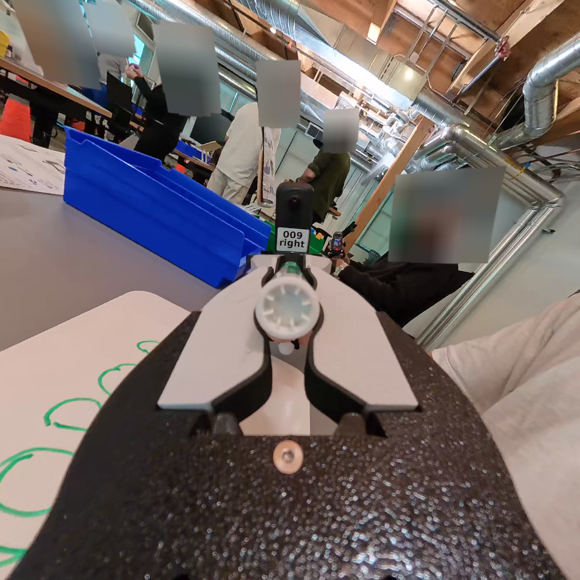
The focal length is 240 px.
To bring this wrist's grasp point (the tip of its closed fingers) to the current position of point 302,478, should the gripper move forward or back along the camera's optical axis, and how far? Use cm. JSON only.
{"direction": "back", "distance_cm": 9.7}

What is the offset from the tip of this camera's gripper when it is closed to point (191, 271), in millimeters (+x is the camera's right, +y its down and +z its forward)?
(-153, -19, 234)

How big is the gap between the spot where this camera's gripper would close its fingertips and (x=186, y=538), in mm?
117

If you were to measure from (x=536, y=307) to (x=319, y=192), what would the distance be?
2649 mm

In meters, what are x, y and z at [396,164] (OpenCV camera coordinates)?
(1.544, -1.826, 3.539)

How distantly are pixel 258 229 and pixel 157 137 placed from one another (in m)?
2.355

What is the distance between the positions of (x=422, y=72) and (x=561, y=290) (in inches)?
115.14

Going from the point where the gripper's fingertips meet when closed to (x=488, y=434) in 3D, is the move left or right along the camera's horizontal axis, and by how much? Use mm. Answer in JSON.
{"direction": "right", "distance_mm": 47}

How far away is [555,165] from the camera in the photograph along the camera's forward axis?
9.730 ft

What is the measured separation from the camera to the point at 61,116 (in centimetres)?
370.2

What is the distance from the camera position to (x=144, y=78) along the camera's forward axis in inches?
89.13

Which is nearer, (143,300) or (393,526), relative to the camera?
(393,526)

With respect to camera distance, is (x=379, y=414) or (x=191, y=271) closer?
(x=379, y=414)

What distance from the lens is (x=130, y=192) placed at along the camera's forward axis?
34.3 centimetres

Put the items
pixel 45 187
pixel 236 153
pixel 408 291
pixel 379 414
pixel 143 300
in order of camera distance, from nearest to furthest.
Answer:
pixel 379 414, pixel 143 300, pixel 45 187, pixel 408 291, pixel 236 153

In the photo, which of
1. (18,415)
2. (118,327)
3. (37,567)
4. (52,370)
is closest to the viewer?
(37,567)

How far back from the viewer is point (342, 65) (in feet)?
9.853

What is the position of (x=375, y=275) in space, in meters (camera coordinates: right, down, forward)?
(0.387, -0.068, 1.106)

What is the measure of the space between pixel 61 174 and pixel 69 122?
187.08 inches

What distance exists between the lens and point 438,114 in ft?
9.719

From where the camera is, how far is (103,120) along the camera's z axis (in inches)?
123.46

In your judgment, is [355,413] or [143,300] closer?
[355,413]

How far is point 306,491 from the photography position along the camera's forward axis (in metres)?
0.044

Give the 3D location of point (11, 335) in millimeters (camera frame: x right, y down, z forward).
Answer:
(-192, 32, 168)

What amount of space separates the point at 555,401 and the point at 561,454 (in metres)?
0.052

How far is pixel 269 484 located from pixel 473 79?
13.769 feet

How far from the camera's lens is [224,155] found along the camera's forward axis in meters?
2.029
